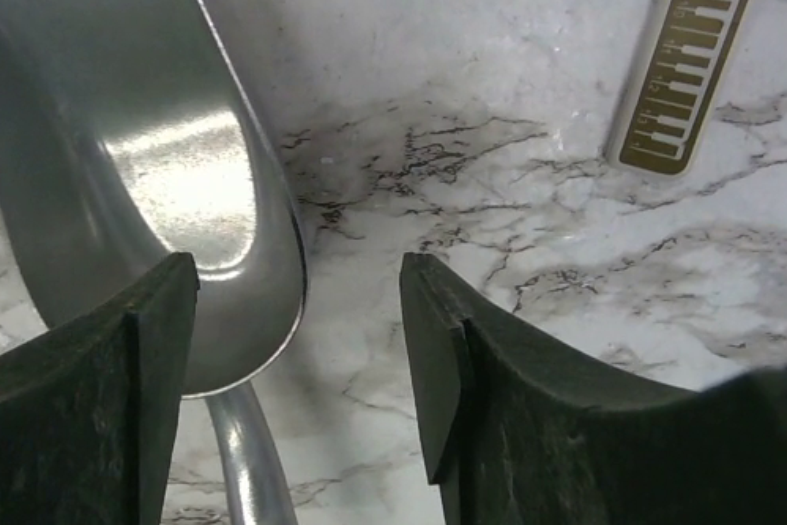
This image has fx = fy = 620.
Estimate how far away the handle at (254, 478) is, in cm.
18.2
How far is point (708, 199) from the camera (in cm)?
17.6
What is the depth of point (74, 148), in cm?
18.6
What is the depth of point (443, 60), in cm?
17.1
